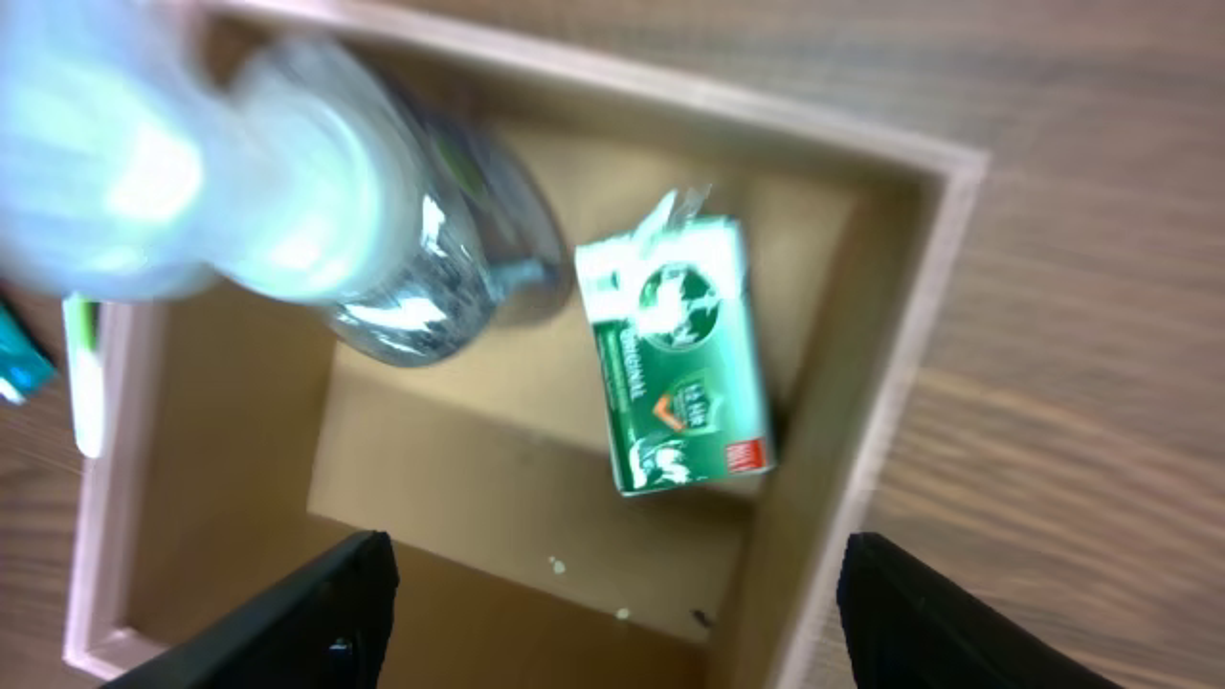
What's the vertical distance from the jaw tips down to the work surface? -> I'd estimate 15.1 cm.
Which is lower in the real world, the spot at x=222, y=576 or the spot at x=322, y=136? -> The spot at x=222, y=576 is lower.
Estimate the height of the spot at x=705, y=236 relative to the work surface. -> It's 3.0 cm up.
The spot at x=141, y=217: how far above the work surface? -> It's 16.5 cm up.
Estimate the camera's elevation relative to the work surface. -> The camera is at 23.9 cm.
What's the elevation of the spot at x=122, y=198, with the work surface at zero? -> Its height is 16.6 cm.
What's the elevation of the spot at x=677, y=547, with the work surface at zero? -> Its height is 0.0 cm.
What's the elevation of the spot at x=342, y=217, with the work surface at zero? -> Its height is 13.0 cm.
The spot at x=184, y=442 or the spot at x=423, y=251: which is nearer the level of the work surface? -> The spot at x=184, y=442 is lower.
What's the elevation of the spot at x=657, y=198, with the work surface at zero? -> Its height is 0.0 cm.
